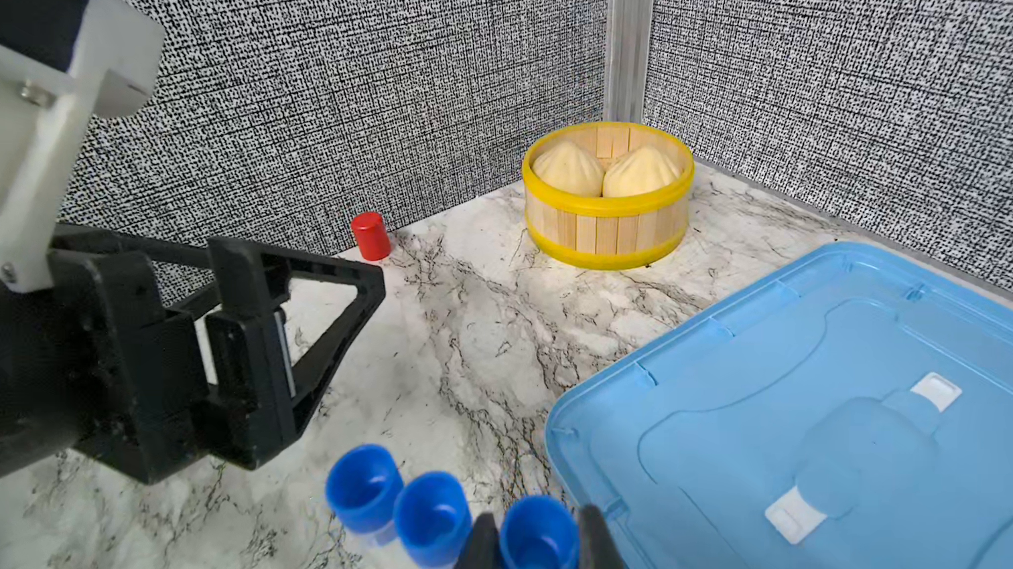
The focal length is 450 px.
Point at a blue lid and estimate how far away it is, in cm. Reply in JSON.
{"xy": [434, 516], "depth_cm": 9.9}
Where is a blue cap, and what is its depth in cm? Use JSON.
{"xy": [541, 533], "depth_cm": 9.0}
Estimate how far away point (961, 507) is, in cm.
23.6
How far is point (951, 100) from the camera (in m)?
0.378
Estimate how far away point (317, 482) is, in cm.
27.8
